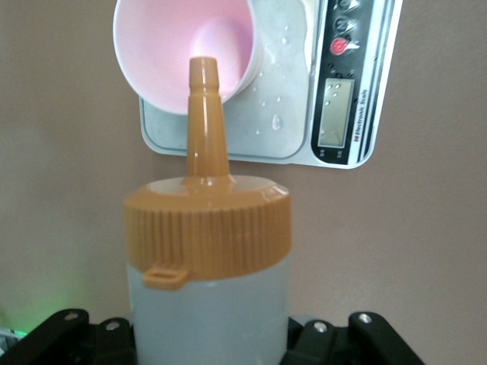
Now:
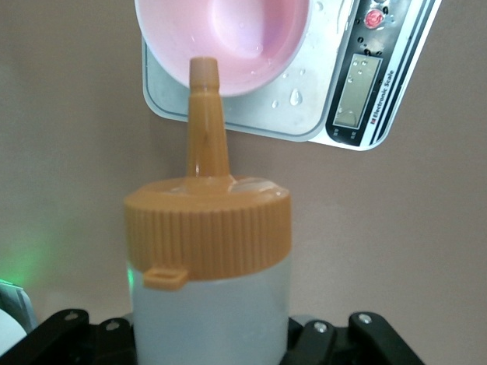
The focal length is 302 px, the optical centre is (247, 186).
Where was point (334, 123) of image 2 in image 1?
[319, 144]
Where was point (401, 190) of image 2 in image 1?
[401, 207]
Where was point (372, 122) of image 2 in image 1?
[355, 140]
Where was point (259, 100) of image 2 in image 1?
[243, 128]
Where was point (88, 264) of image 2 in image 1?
[101, 310]
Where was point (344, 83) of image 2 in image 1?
[322, 106]
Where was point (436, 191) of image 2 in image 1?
[439, 206]
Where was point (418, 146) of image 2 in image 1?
[410, 161]
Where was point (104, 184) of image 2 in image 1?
[114, 225]
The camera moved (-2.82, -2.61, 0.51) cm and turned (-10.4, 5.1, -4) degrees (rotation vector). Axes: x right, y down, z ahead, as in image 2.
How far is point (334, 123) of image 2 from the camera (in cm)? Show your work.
In image 1: (319, 144)
Lens distortion: small
Corrected for the turn = (319, 144) rotated by (10.4, -5.1, 4) degrees = (298, 92)
Disparity in x = 298 - 334 = -36 px
Pixels from centre = 298 - 247 = 51 px
Depth = (focal length × move right - pixels from centre × move ahead) / disparity = (302 × (-2.82) - 51 × 0.51) / (-36) = (-851.64 - 26.01) / (-36) = -877.65 / (-36) = 24.4 cm
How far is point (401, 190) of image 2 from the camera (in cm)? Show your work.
In image 1: (401, 207)
Lens distortion: small
Corrected for the turn = (401, 207) rotated by (10.4, -5.1, 4) degrees = (369, 162)
Disparity in x = 369 - 401 = -32 px
Pixels from centre = 369 - 247 = 122 px
Depth = (focal length × move right - pixels from centre × move ahead) / disparity = (302 × (-2.82) - 122 × 0.51) / (-32) = (-851.64 - 62.22) / (-32) = -913.86 / (-32) = 28.6 cm
